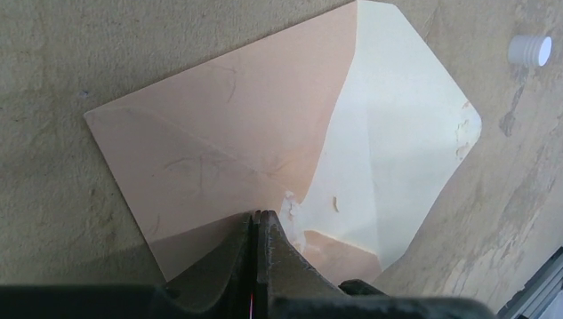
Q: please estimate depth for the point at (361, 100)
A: 175 mm
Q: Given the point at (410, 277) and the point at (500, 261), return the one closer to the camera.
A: the point at (410, 277)
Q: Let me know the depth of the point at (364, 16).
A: 162 mm
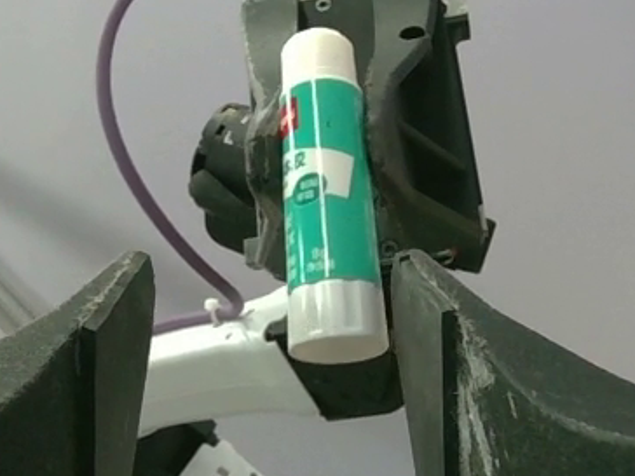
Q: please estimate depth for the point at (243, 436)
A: 843 mm
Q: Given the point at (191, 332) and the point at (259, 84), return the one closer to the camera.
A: the point at (259, 84)
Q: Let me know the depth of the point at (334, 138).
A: 164 mm
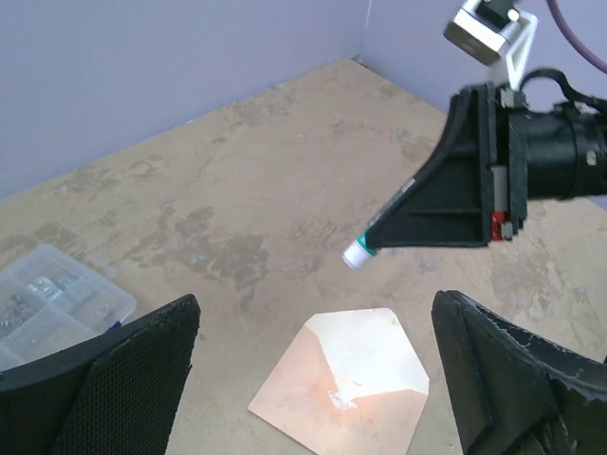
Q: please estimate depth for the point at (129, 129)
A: 648 mm
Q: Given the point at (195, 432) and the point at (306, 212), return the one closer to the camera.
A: the point at (195, 432)
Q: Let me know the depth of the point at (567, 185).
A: 240 mm
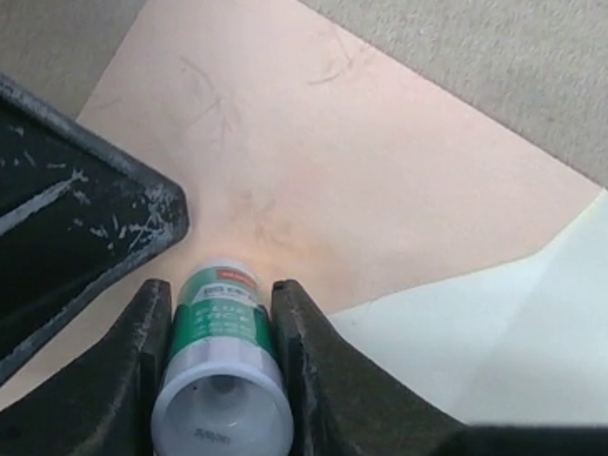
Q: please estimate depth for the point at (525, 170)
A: 174 mm
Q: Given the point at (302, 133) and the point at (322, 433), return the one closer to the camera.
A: the point at (322, 433)
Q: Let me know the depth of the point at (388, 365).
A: 176 mm
